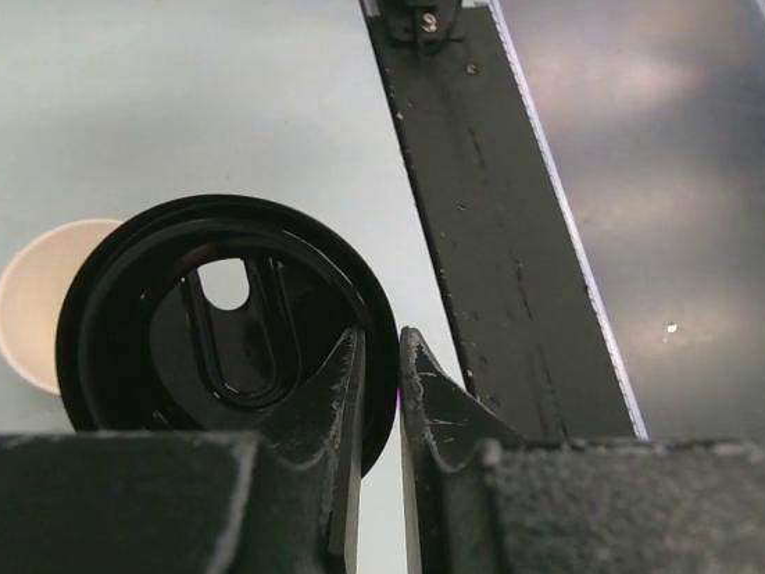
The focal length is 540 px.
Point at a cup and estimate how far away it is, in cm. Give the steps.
Pixel: (34, 282)
Edge pixels: (15, 372), (69, 223)
Apparent span = sqrt((69 - 15)^2 + (372 - 223)^2) = 158 px
Actual span: about 7.4 cm
Distance = focal length * actual span / apparent span = 540 * 7.4 / 158 = 25.3 cm
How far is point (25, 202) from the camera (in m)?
0.35
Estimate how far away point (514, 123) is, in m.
0.47
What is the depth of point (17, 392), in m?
0.32
